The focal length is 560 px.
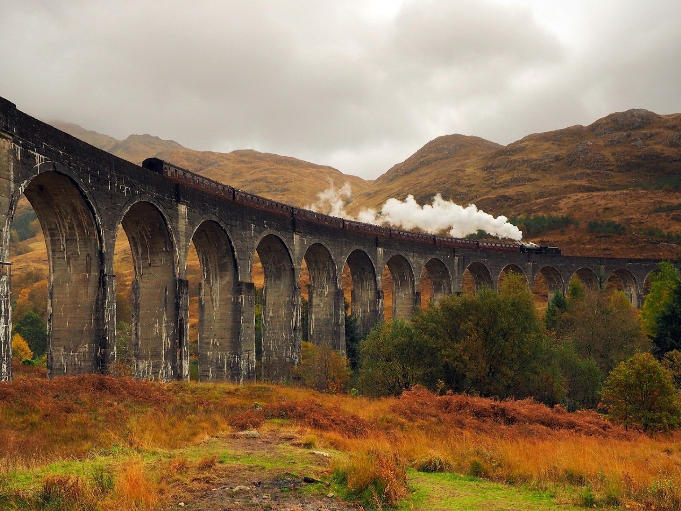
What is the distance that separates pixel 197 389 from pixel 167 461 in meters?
10.6

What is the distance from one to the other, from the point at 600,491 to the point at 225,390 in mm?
14055

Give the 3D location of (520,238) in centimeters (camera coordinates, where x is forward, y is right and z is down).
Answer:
(6629, 2068, -200)

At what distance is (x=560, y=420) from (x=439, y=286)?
3147 centimetres

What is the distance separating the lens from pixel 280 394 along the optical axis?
65.8 ft

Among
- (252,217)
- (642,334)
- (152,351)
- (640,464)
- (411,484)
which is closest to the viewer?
(411,484)

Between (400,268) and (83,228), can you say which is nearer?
(83,228)

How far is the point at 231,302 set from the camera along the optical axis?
26418mm

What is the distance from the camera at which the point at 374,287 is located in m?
39.1

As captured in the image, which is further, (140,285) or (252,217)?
(252,217)

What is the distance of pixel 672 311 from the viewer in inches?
1265

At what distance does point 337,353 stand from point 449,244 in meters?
18.5

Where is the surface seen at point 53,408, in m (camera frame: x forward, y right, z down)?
(12.74, -6.63, 3.54)

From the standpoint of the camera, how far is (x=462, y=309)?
933 inches

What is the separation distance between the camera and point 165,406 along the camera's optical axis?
594 inches

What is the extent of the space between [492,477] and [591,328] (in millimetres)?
27732

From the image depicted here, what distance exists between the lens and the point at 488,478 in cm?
924

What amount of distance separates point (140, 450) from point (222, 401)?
24.1 ft

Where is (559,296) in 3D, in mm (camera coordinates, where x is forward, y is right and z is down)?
(43104, 16300, 3069)

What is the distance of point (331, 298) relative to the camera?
35.0m

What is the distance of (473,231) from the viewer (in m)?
69.9

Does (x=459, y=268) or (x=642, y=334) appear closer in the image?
(x=642, y=334)

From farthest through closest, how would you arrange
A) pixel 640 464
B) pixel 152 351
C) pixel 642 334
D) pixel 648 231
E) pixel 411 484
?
pixel 648 231, pixel 642 334, pixel 152 351, pixel 640 464, pixel 411 484
